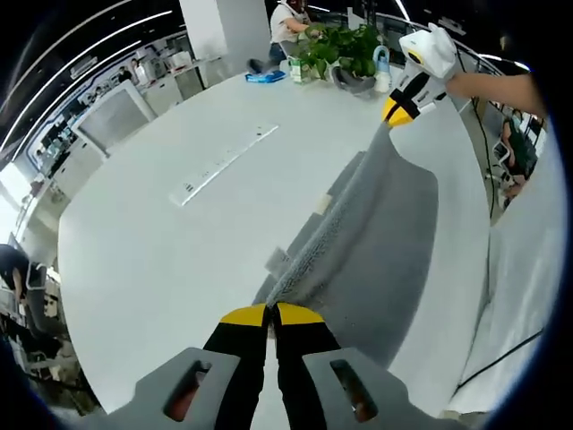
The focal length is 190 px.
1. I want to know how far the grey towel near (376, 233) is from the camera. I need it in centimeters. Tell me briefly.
Measured from the camera, the grey towel near (376, 233) is 22.8 cm away.
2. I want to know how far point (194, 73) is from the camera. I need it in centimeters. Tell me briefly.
Measured from the camera, point (194, 73) is 271.4 cm away.
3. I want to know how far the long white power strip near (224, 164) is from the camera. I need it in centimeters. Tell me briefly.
Measured from the camera, the long white power strip near (224, 164) is 36.3 cm away.
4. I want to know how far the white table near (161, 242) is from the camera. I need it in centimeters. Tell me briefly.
Measured from the camera, the white table near (161, 242) is 27.5 cm away.
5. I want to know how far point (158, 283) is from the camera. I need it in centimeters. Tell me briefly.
Measured from the camera, point (158, 283) is 23.4 cm away.
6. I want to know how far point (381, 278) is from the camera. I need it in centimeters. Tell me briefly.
Measured from the camera, point (381, 278) is 19.6 cm away.
